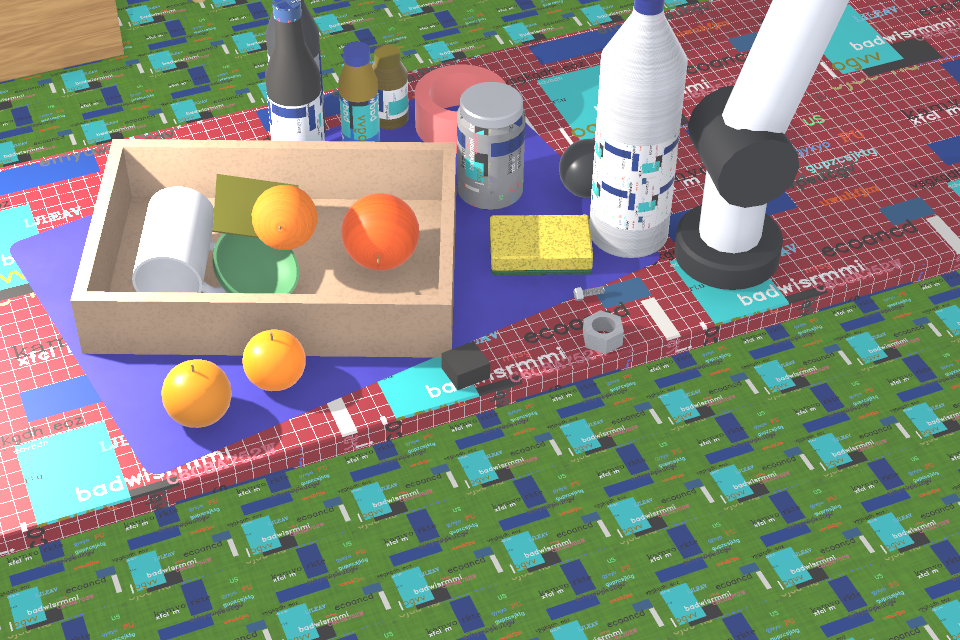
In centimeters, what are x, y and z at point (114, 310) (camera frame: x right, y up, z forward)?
(-36.6, 1.0, 170.9)

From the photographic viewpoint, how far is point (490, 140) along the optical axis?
6.049 feet

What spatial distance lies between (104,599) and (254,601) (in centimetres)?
20.2

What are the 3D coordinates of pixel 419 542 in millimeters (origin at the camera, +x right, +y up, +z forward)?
(-84, -309, 2368)

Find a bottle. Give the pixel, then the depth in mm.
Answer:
(637, 134), 1746 mm

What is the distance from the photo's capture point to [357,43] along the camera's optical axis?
190.9cm

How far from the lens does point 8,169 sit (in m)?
1.965

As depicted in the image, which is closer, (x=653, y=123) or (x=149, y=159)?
(x=653, y=123)

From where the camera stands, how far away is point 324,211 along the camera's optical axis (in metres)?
1.911

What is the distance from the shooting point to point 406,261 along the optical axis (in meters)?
1.853

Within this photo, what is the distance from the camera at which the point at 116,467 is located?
1.643 meters

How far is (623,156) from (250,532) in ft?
2.948

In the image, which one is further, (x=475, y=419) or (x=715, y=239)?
(x=475, y=419)

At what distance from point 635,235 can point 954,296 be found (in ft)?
3.522

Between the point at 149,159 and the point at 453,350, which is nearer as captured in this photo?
the point at 453,350

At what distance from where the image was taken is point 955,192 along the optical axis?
76.73 inches

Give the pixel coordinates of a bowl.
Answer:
[253,266]

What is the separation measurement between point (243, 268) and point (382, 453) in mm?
724

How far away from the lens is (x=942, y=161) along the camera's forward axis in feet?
6.526
